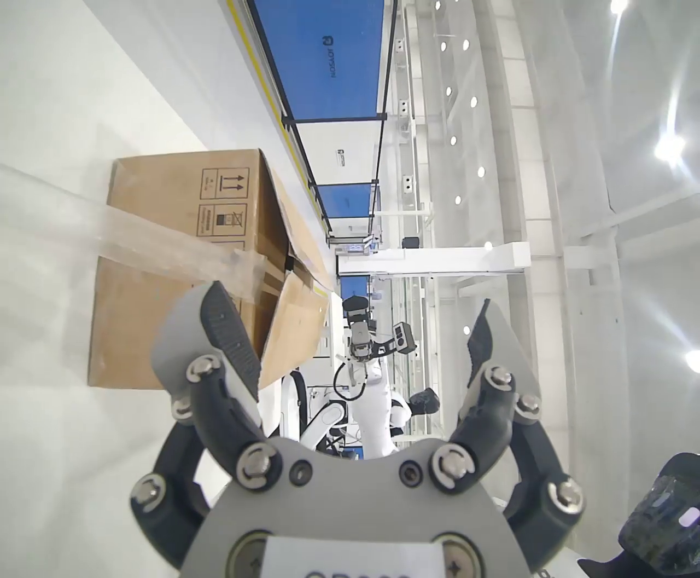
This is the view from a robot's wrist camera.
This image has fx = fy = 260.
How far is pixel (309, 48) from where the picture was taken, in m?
Around 2.13 m
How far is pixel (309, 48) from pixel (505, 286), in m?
Around 5.48 m
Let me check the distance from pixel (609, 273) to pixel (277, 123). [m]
Around 5.16 m
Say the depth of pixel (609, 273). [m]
Around 3.87 m
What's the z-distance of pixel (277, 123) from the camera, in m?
Around 2.75 m
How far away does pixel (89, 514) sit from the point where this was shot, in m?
Around 0.22 m
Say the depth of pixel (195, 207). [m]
Around 0.25 m
